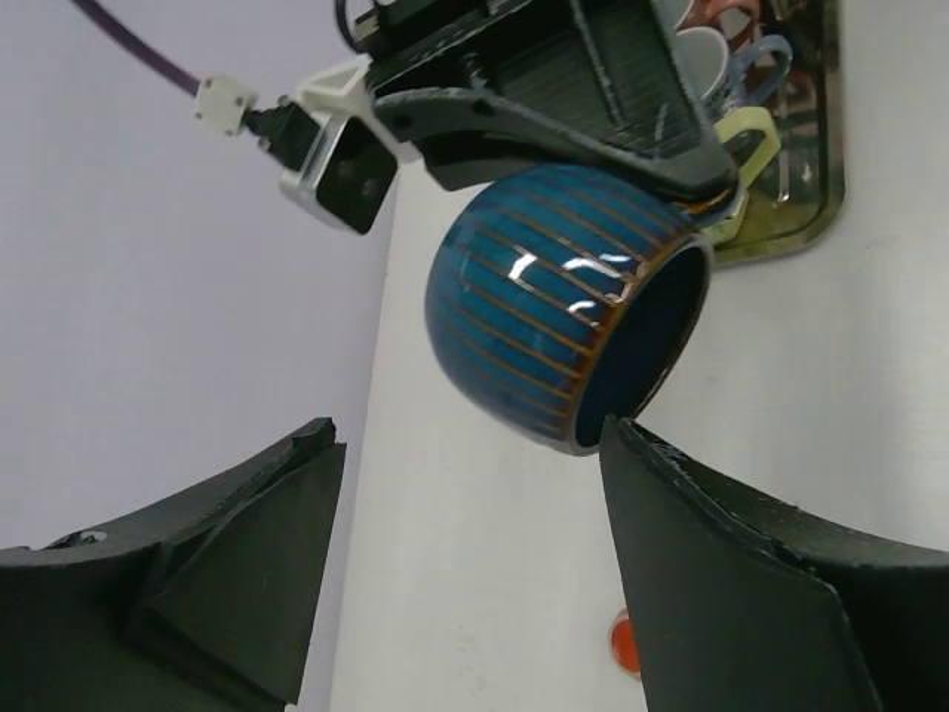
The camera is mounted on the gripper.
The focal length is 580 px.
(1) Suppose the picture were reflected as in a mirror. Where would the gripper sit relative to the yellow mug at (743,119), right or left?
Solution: right
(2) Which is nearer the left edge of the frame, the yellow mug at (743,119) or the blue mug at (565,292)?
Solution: the blue mug
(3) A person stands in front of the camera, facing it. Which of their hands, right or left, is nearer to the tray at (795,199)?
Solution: left
